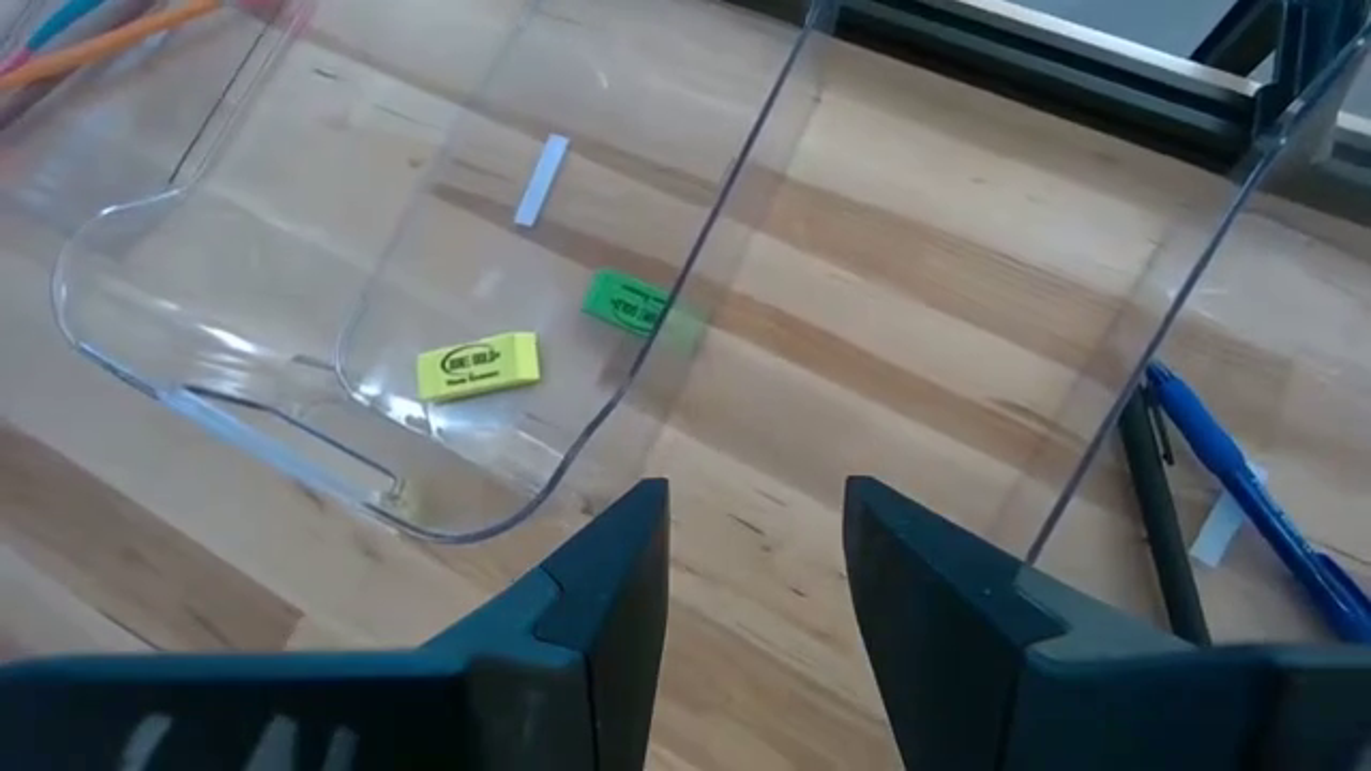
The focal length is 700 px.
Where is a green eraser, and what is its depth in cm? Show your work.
Pixel: (628, 303)
Edges: (587, 287), (659, 315)
Size in the image = √((659 - 587)² + (315 - 287)²) = 77 px
Physical size ≈ 3.3 cm
Depth = focal length × physical size / size in the image = 700 × 3.3 / 77 = 30.0 cm
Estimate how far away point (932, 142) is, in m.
0.29
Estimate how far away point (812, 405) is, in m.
0.27
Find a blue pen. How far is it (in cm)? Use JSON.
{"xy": [1271, 515], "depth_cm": 23.4}
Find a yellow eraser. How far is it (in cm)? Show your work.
Pixel: (476, 367)
Edges: (416, 379), (538, 354)
Size in the image = √((538 - 416)² + (379 - 354)²) = 125 px
Physical size ≈ 5.2 cm
Depth = focal length × physical size / size in the image = 700 × 5.2 / 125 = 29.1 cm
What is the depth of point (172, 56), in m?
0.35
